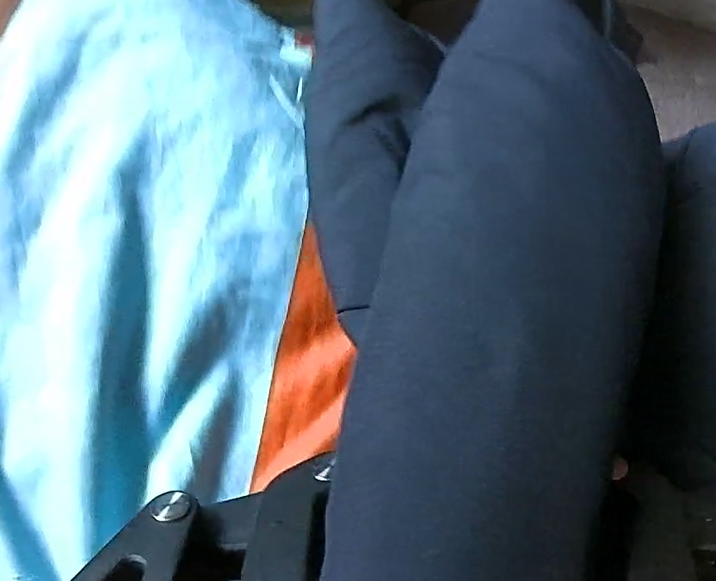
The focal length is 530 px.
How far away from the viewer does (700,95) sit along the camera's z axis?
1169mm

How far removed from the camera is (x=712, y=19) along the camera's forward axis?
1329mm

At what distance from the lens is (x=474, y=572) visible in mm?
59

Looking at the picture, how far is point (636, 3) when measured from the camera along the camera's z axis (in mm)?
1386

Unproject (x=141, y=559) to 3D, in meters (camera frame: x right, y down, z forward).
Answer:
(-0.032, 0.039, 0.064)

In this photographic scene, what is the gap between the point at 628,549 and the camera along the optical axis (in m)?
0.061

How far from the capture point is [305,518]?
0.075 metres

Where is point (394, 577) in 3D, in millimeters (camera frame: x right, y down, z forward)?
(3, 37, 60)

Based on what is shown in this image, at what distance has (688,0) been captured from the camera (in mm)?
1309

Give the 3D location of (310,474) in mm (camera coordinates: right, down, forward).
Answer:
(-9, 32, 87)

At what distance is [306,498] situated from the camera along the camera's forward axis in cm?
8.0

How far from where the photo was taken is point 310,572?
6.5cm
